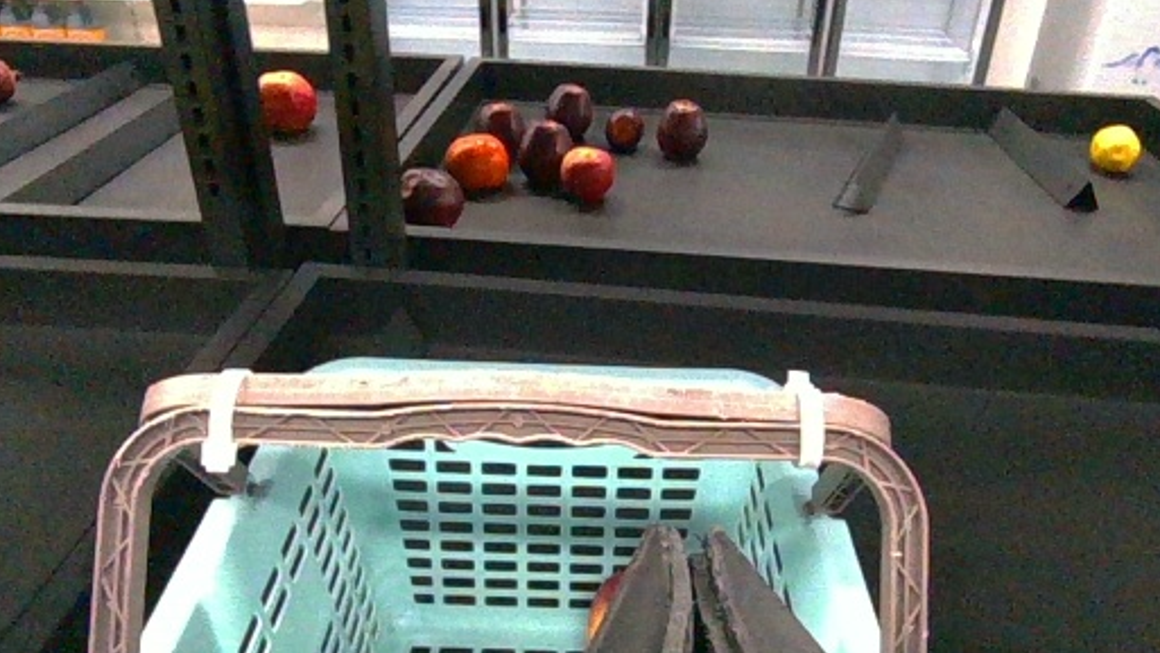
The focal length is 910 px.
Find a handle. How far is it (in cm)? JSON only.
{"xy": [256, 407], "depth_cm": 30.6}
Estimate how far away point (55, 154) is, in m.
1.434
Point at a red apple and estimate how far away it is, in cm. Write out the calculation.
Location: (589, 170)
Edges: (587, 147), (587, 204)
Apparent size = 204 - 147 = 57 px
Actual size ≈ 7.6 cm
Distance = focal length × actual size / apparent size = 910 × 7.6 / 57 = 121.3 cm
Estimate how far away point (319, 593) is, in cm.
48.4
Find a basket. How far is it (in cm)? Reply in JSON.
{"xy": [362, 642], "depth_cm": 54.2}
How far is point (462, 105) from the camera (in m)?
1.472
